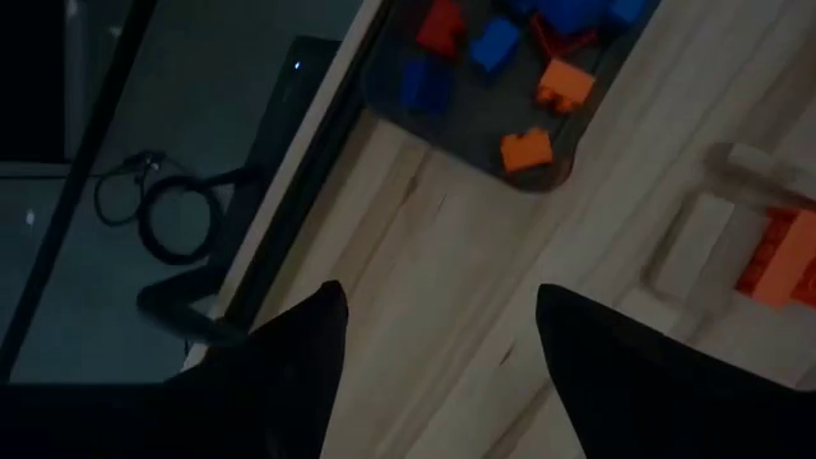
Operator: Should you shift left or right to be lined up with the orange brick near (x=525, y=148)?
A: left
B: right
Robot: B
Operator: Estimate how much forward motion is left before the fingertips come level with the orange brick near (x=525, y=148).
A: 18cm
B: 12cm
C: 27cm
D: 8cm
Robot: A
